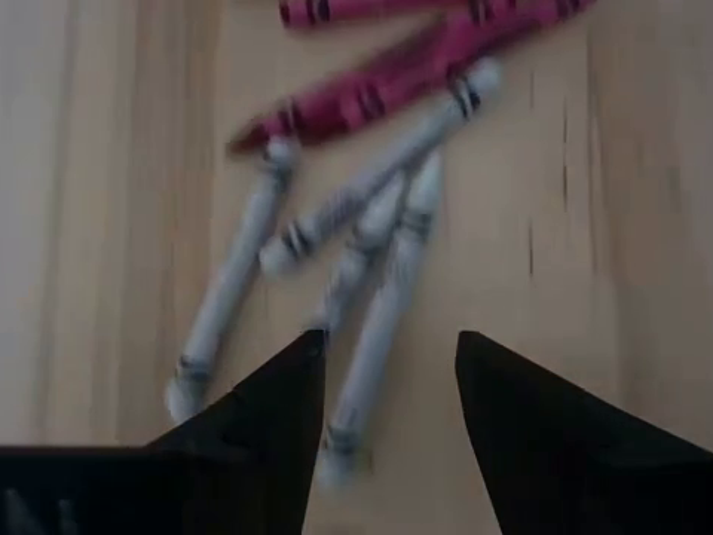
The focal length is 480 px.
<question>For this image, is the camera closer to the spot at pixel column 575, row 428 or not, when compared with the spot at pixel column 95, row 413? True or false?</question>
<answer>true</answer>
<question>Along the viewing direction, how far away is the spot at pixel column 176, row 410, in millimetres? Roughly is fine. Digits only.</question>
<answer>129</answer>
<question>dist the spot at pixel column 176, row 410 to the spot at pixel column 701, row 303, in millimetres? Roughly is fine. Digits only.</question>
<answer>141</answer>
<question>Please report the distance between the lens and the spot at pixel column 230, row 135. (Unit: millimetres) Roughly is fine. Digits only.</question>
<answer>144</answer>
<question>How far is the spot at pixel column 134, row 219 from where the picture was taken, in millimetres? Roughly is fine. Digits only.</question>
<answer>143</answer>
<question>What distance separates the spot at pixel column 134, row 219 from the spot at pixel column 230, row 135, in millimetres? Roughly is fine. Digits only.</question>
<answer>38</answer>
